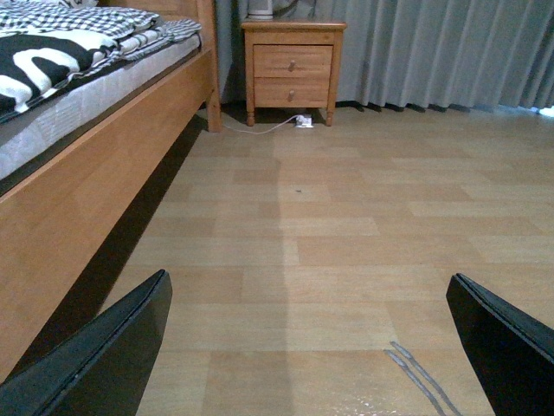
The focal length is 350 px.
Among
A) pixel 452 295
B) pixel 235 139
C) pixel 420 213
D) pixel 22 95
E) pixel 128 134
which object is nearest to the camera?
pixel 452 295

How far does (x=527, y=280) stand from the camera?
0.846 meters

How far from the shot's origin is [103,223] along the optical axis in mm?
588

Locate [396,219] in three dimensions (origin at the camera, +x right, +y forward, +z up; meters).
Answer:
(0.374, 1.075, -0.021)

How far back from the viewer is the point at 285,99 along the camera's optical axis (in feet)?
5.883

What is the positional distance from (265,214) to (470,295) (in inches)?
39.92

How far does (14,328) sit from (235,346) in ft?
1.278

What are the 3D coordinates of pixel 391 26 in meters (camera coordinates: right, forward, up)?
(0.655, 1.953, 1.062)

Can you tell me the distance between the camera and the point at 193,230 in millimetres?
1021

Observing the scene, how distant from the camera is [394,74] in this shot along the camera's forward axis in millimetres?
2055

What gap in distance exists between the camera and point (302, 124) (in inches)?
72.41

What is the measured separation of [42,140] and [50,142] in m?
0.016

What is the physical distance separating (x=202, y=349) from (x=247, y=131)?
4.379ft

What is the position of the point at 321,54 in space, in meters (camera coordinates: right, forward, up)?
(0.220, 1.687, 0.778)

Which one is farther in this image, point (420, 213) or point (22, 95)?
point (420, 213)

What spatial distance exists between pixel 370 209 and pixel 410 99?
51.33 inches

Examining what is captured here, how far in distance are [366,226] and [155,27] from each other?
88.0 cm

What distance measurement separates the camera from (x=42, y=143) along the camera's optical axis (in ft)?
1.413

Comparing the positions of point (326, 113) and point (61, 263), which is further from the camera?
point (326, 113)

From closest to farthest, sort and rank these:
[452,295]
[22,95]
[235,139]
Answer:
[452,295] → [22,95] → [235,139]

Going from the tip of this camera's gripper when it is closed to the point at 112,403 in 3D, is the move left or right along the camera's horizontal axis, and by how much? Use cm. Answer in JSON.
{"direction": "left", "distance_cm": 4.4}

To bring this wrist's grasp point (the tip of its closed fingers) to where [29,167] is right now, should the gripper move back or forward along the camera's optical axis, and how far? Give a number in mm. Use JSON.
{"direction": "forward", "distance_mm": 309}

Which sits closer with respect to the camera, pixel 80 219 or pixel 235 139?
pixel 80 219

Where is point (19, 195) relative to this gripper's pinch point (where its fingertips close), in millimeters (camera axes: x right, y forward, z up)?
(-294, 278, 41)

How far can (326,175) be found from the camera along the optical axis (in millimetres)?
1344

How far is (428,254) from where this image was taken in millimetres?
928

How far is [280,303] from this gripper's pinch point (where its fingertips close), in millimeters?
697
